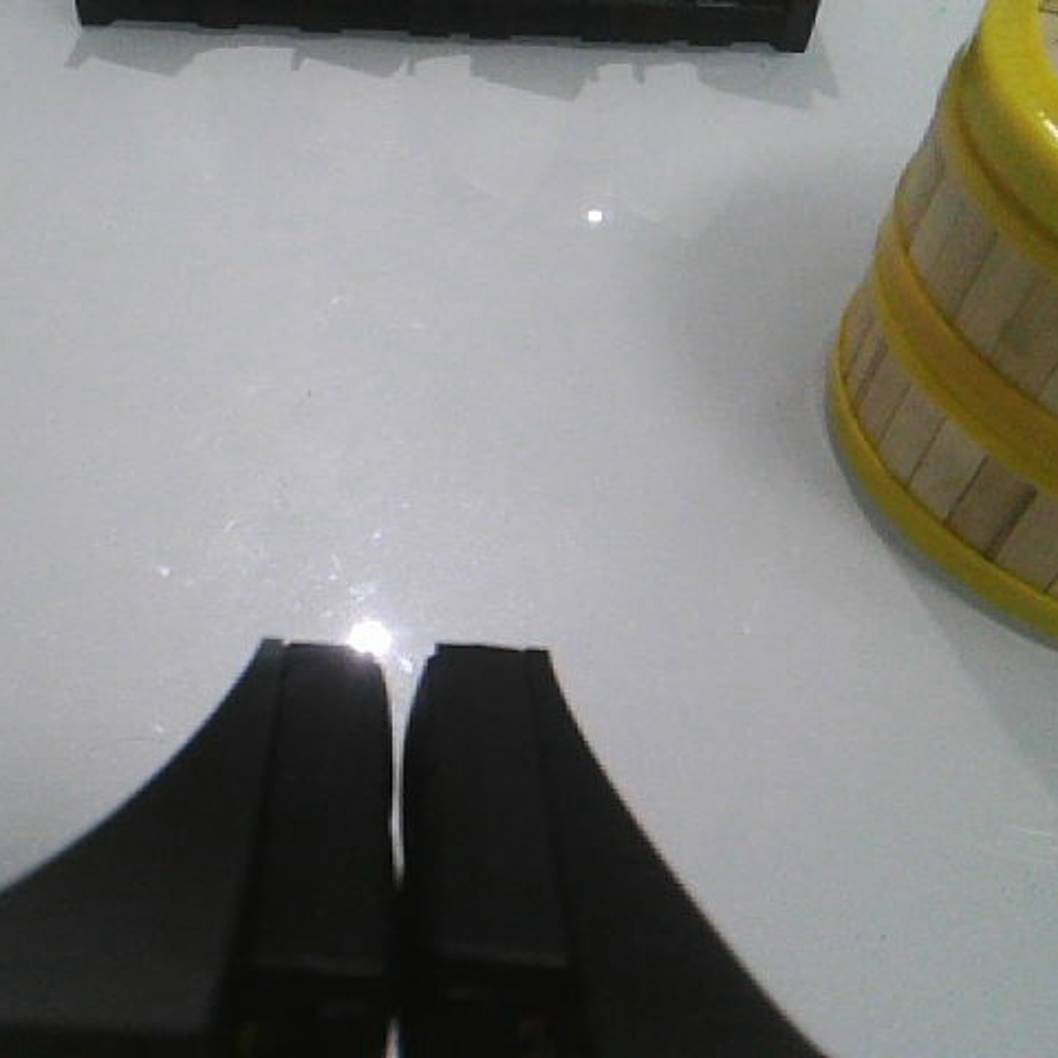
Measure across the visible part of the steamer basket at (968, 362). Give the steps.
Real size ≈ 16.9 cm
Opposite edges: (967, 45), (967, 583)
Size in the image = 583 - 45 = 538 px
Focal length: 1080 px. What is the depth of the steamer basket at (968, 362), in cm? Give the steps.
Distance from the camera = focal length * real size / size in the image = 1080 * 16.9 / 538 = 33.9 cm
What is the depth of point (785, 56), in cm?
59.0
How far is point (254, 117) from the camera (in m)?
0.550
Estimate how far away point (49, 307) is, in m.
0.455
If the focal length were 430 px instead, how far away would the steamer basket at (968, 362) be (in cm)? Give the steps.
Distance from the camera = focal length * real size / size in the image = 430 * 16.9 / 538 = 13.5 cm
